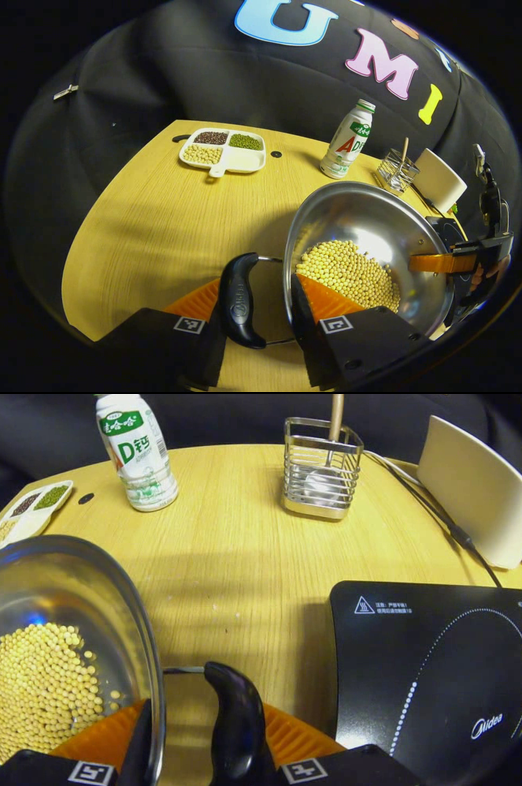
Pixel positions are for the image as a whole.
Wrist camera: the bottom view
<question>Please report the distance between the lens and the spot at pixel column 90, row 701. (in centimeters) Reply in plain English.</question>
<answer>The depth of the spot at pixel column 90, row 701 is 14.0 centimeters.</answer>
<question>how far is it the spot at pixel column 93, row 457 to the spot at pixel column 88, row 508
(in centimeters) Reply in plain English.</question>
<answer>As the crow flies, the spot at pixel column 93, row 457 to the spot at pixel column 88, row 508 is 33.1 centimeters.</answer>
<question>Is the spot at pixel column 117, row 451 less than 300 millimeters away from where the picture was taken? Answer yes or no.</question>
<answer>Yes</answer>
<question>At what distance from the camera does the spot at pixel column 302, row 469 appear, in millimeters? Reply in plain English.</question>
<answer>From the viewpoint of this photo, the spot at pixel column 302, row 469 is 228 millimeters away.</answer>
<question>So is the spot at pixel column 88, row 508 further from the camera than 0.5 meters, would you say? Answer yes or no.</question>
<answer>No</answer>
